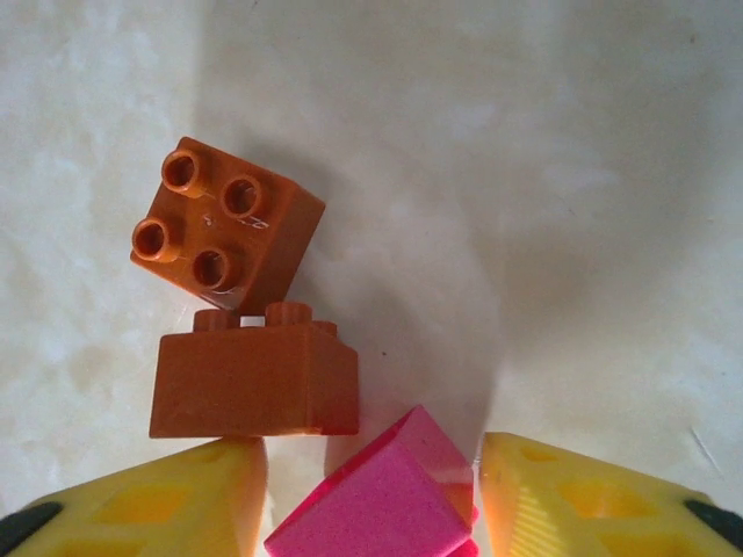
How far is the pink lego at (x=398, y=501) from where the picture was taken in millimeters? roughly 74 mm
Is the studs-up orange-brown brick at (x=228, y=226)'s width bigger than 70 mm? no
